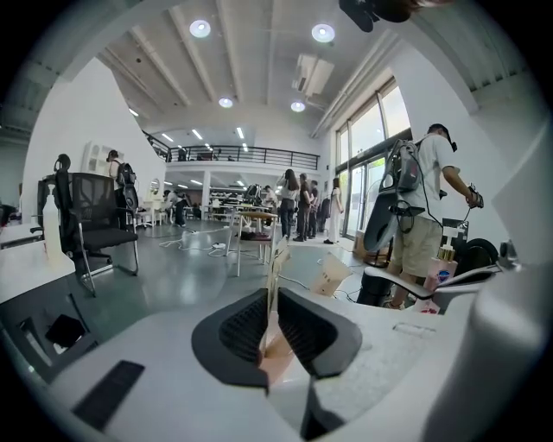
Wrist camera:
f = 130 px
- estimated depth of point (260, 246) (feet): 6.0
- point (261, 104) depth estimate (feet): 16.1
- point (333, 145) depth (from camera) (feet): 15.0
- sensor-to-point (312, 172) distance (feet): 18.1
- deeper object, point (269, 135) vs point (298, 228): point (269, 135)
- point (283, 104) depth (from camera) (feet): 15.5
